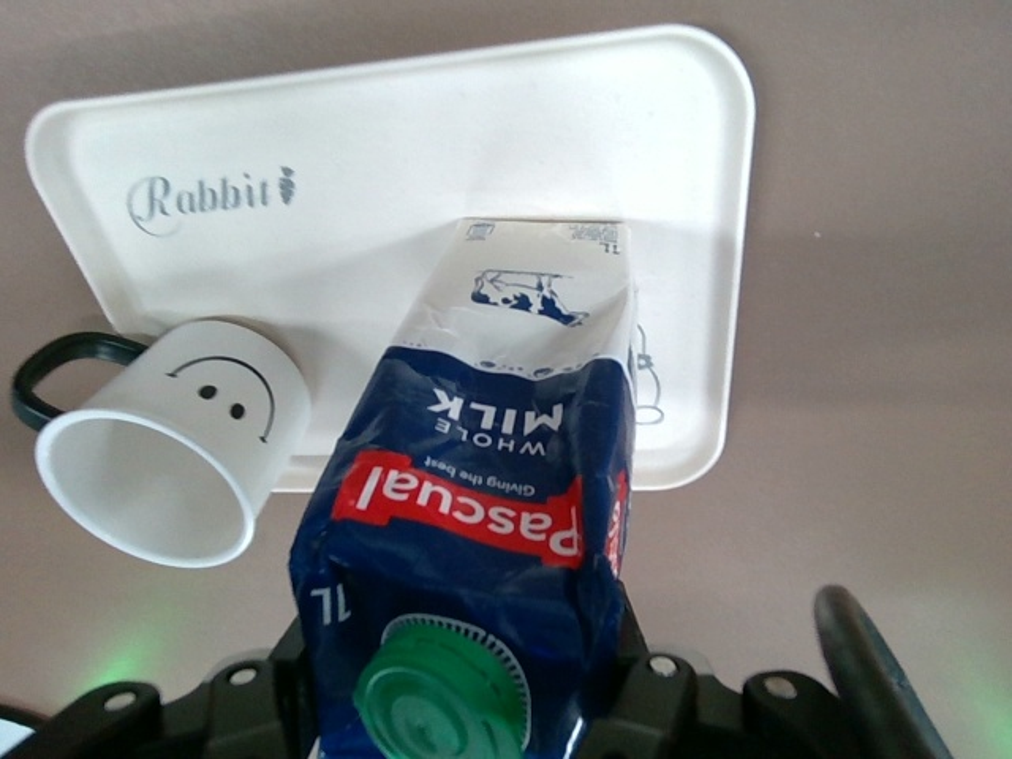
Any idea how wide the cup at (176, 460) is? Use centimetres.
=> That'd be about 8.3cm.
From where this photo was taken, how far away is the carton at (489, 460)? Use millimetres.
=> Maybe 138mm.
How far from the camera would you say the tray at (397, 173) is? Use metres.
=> Looks like 0.263m.
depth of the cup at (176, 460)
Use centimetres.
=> Roughly 29.8cm from the viewpoint.
